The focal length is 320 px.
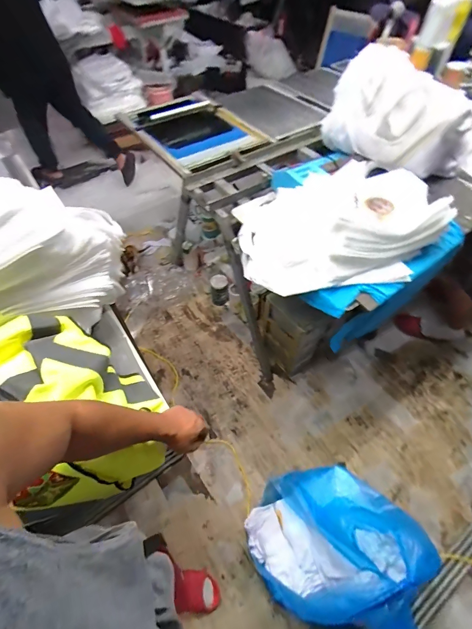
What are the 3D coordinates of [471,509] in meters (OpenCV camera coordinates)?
(0.940, 0.778, 1.272)

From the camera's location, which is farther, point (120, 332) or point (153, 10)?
point (153, 10)

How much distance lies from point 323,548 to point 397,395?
0.797m

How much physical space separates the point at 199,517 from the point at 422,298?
1.514 metres

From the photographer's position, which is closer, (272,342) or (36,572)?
(36,572)

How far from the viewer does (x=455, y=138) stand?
1.211 meters

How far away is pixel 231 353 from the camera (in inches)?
68.30

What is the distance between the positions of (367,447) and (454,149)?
1.277 m

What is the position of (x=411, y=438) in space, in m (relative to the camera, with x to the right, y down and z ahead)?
(0.805, 0.569, 1.465)

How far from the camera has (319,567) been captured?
3.595 feet

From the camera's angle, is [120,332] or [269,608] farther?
[269,608]

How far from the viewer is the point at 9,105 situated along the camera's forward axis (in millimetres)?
2017

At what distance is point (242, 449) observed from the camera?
1426 millimetres

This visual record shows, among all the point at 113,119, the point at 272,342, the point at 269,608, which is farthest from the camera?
the point at 113,119

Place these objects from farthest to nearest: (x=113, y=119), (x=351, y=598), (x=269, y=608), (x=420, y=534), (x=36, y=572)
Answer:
1. (x=113, y=119)
2. (x=269, y=608)
3. (x=420, y=534)
4. (x=351, y=598)
5. (x=36, y=572)

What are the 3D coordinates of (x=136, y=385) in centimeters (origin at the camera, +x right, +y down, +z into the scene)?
(-22.7, 16.2, 73.1)

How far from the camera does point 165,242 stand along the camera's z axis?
2160 millimetres

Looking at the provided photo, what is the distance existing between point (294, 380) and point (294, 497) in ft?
1.871

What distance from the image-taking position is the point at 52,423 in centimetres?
38.0

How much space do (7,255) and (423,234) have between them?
39.55 inches

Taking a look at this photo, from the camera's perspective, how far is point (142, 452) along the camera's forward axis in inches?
24.14

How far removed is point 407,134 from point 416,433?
1255 mm

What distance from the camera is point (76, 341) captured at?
2.085 ft
